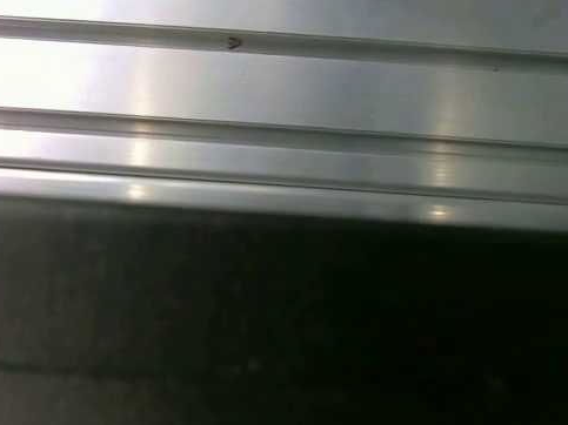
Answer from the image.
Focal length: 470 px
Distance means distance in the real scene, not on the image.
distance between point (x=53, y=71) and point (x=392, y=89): 147 mm
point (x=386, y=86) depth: 200 mm
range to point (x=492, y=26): 202 mm
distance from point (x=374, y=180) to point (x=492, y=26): 86 mm
